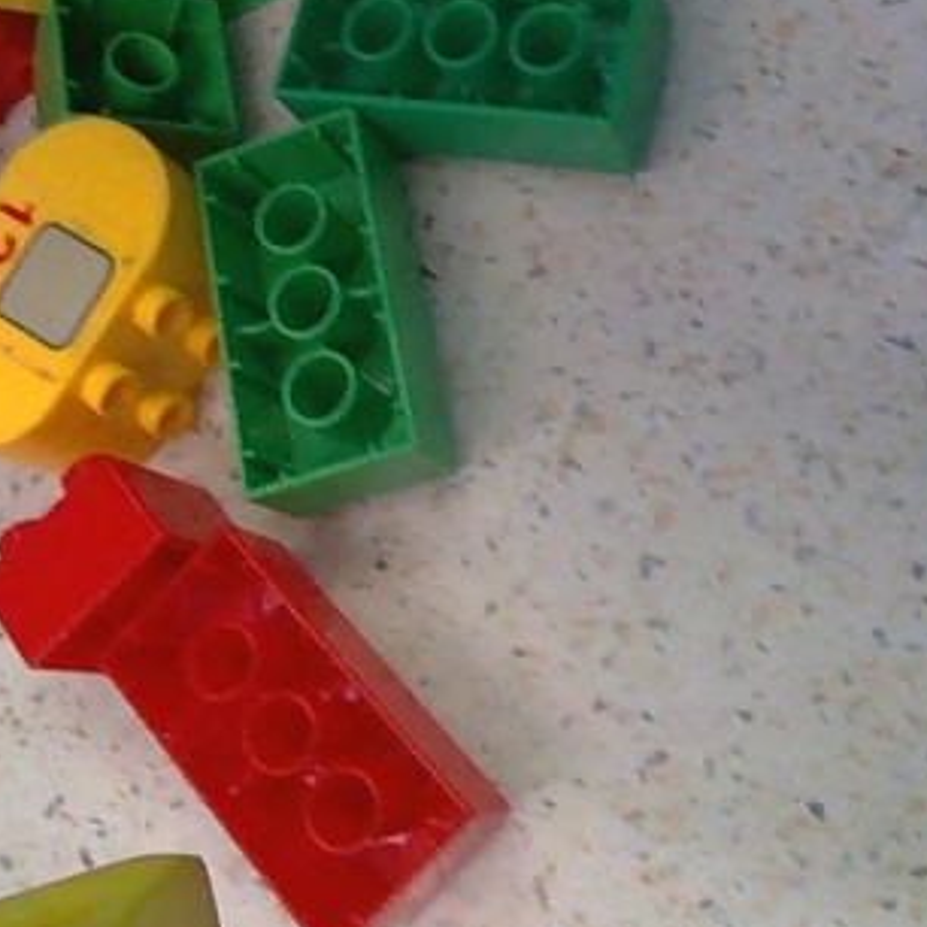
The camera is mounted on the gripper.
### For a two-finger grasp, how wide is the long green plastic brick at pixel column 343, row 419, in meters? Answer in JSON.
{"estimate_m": 0.036}

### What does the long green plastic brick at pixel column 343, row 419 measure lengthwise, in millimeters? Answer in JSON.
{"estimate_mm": 66}

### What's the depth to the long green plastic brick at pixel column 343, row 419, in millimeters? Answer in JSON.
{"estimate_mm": 196}

